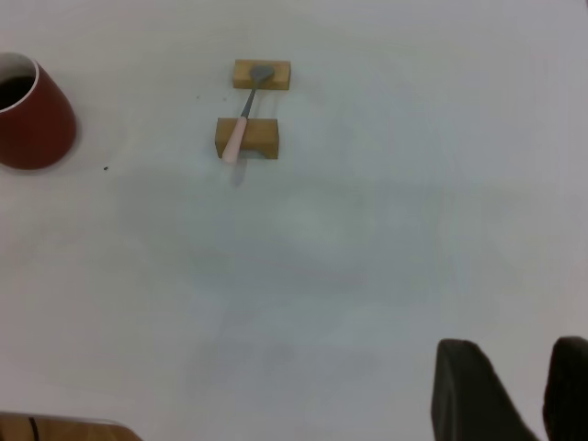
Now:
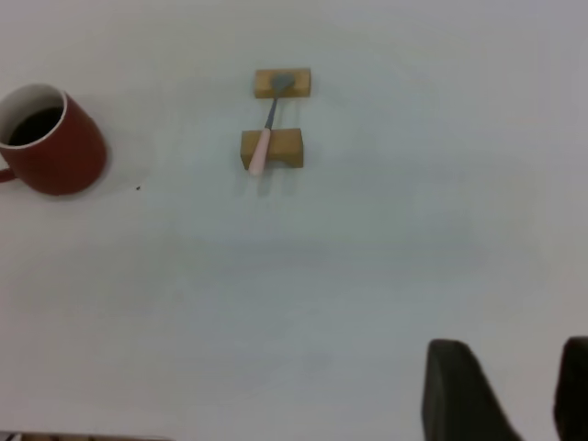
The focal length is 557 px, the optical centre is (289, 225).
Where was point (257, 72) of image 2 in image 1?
[237, 61]
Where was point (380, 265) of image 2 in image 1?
[349, 260]
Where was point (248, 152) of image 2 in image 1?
[223, 139]
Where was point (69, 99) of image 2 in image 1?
[41, 71]
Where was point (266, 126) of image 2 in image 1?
[243, 114]
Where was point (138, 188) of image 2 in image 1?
[106, 168]
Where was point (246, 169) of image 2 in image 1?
[220, 156]
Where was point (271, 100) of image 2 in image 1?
[249, 91]
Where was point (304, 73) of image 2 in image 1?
[284, 66]
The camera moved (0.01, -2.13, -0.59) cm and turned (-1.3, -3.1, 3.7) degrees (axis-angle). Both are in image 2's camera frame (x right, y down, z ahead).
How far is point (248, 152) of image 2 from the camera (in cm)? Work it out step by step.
Same point in image 1: (223, 139)
Lens distortion: small
With the camera's turn undone = (223, 139) rotated by (1.3, 3.1, -3.7) degrees = (247, 130)
Parallax in y = 130 - 152 = -22 px
Pixels from centre = 130 - 225 = -95 px
Depth = (focal length * move down - pixels from centre * move ahead) / parallax = (557 * (-2.13) - (-95) * (-0.59)) / (-22) = (-1186.41 - 56.05) / (-22) = -1242.46 / (-22) = 56.5 cm
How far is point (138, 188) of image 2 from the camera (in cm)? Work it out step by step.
Same point in image 1: (106, 168)
Lens distortion: small
With the camera's turn undone = (106, 168) rotated by (1.3, 3.1, -3.7) degrees = (135, 167)
Parallax in y = 167 - 188 = -21 px
Pixels from centre = 167 - 225 = -58 px
Depth = (focal length * move down - pixels from centre * move ahead) / parallax = (557 * (-2.13) - (-58) * (-0.59)) / (-21) = (-1186.41 - 34.22) / (-21) = -1220.63 / (-21) = 58.1 cm
